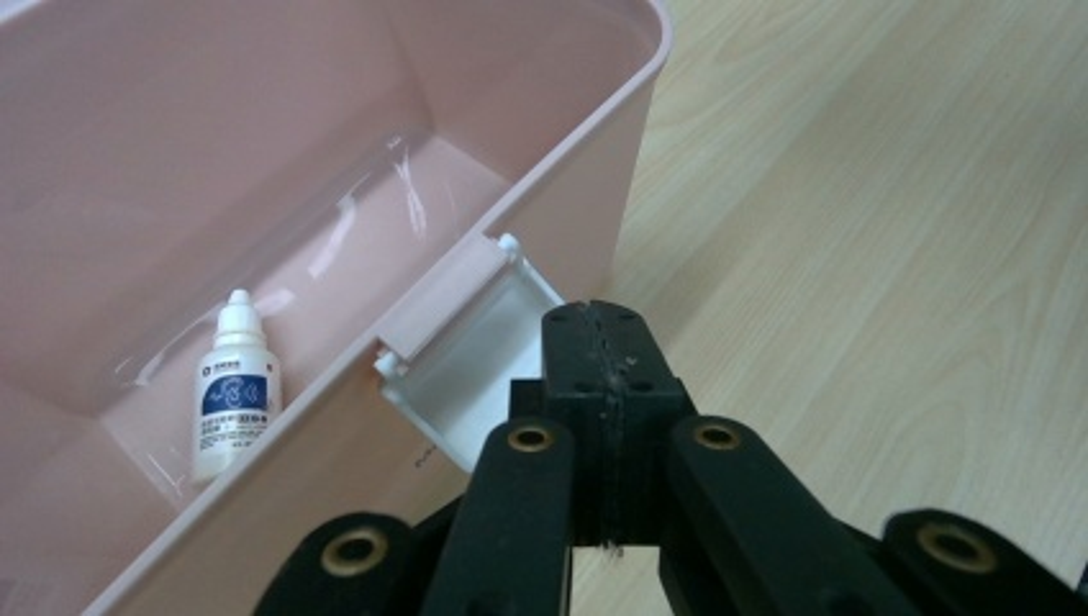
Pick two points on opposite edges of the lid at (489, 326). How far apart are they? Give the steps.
True size ≈ 4.4 cm
Opposite edges: (408, 414), (537, 275)
Apparent size = √((537 - 408)² + (414 - 275)²) = 190 px
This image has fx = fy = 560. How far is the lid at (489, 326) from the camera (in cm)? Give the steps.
Depth = focal length × true size / apparent size = 560 × 4.4 / 190 = 13.0 cm
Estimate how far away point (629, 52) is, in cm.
17.1
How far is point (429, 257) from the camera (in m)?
0.267
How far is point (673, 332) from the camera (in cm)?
25.1
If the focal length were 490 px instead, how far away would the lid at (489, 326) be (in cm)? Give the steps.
Depth = focal length × true size / apparent size = 490 × 4.4 / 190 = 11.3 cm
